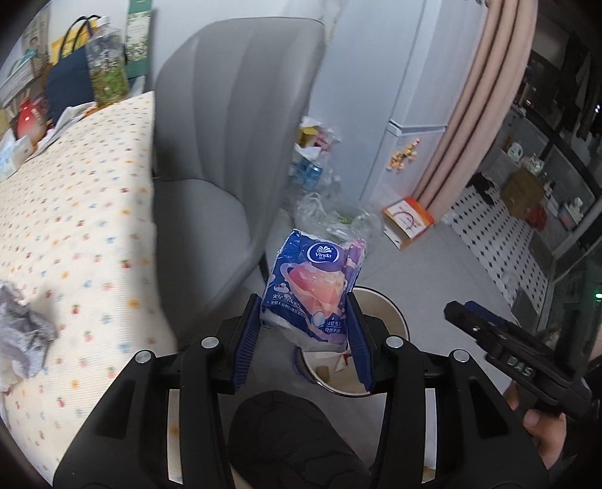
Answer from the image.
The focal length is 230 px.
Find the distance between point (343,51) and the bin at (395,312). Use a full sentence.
The vector from point (343,51) to the bin at (395,312) has a length of 941 millimetres.
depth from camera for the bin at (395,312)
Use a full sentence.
The bin at (395,312) is at a depth of 474 millimetres.
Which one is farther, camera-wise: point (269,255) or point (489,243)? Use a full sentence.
Between point (269,255) and point (489,243), the greater distance from the camera belongs to point (489,243).
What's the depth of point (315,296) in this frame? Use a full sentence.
Relative to the camera, point (315,296) sits at a depth of 121 millimetres.
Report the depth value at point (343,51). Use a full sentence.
Point (343,51) is at a depth of 682 millimetres.
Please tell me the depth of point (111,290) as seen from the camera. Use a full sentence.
From where the picture was taken, point (111,290) is about 117 millimetres away.
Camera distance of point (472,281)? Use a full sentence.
In this image, the depth of point (472,281) is roughly 1057 millimetres.
